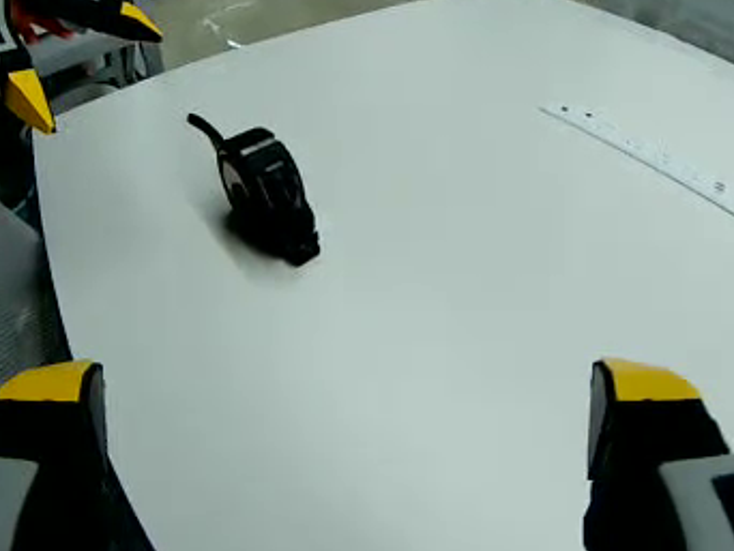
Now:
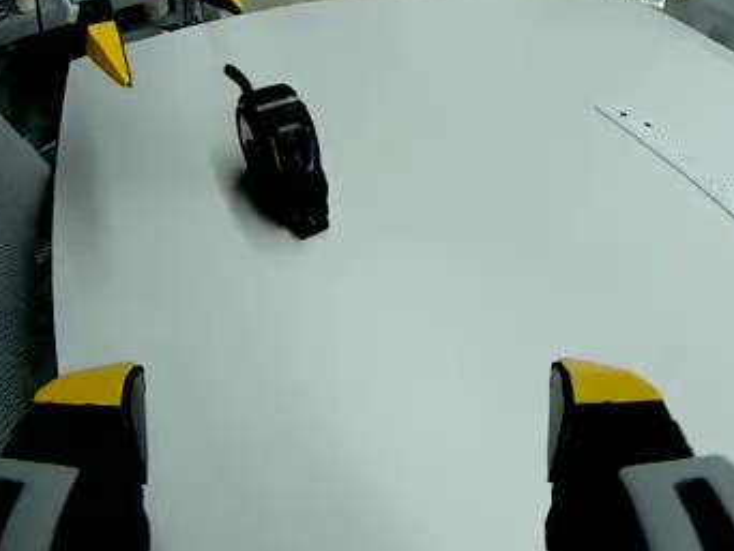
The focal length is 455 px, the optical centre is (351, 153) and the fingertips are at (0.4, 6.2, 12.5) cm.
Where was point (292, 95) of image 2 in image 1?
[270, 137]
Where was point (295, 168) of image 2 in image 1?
[284, 204]
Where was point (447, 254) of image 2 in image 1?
[431, 261]
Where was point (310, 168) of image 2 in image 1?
[297, 202]
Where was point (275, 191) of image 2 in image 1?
[267, 229]
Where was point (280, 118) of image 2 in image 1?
[264, 160]
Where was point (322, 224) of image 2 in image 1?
[314, 250]
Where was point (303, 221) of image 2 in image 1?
[296, 250]
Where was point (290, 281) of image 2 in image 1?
[291, 309]
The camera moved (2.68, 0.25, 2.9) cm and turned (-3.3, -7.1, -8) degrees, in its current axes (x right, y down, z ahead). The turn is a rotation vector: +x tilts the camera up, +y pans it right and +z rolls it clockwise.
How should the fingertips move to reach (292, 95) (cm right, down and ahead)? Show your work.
In image 1: (270, 137)
Lens distortion: small
With the camera's turn undone = (270, 137) rotated by (3.3, 7.1, 8) degrees = (332, 104)
Shift in x = 332 - 292 = 40 px
Pixels from centre = 332 - 351 = -19 px
Depth = (focal length * move right - pixels from centre * move ahead) / shift = (455 * 2.68 - (-19) * 2.9) / 40 = (1219.4 - (-55.1)) / 40 = 1274.5 / 40 = 31.9 cm
Right of the camera = (x - centre x) * depth / focal length = (292 - 351) * 31.9 / 455 = -4.1 cm
Down from the camera = (y - centre y) * depth / focal length = (95 - 153) * 31.9 / 455 = -4.1 cm
Offset = (right, down, depth) - fingertips = (-4.1, -4.1, 31.9) - (0.4, 6.2, 12.5) = (-4.5, -10.3, 19.4) cm
Would closing now pinch that exact spot? no
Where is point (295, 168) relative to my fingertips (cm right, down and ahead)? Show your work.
In image 1: (284, 204)
Lens distortion: small
With the camera's turn undone = (284, 204) rotated by (3.3, 7.1, 8) degrees = (336, 171)
Shift in x = 336 - 295 = 41 px
Pixels from centre = 336 - 351 = -15 px
Depth = (focal length * move right - pixels from centre * move ahead) / shift = (455 * 2.68 - (-15) * 2.9) / 41 = (1219.4 - (-43.5)) / 41 = 1262.9 / 41 = 30.8 cm
Right of the camera = (x - centre x) * depth / focal length = (295 - 351) * 30.8 / 455 = -3.8 cm
Down from the camera = (y - centre y) * depth / focal length = (168 - 153) * 30.8 / 455 = 1.0 cm
Offset = (right, down, depth) - fingertips = (-3.8, 1.0, 30.8) - (0.4, 6.2, 12.5) = (-4.2, -5.2, 18.3) cm
Would closing now pinch that exact spot? no
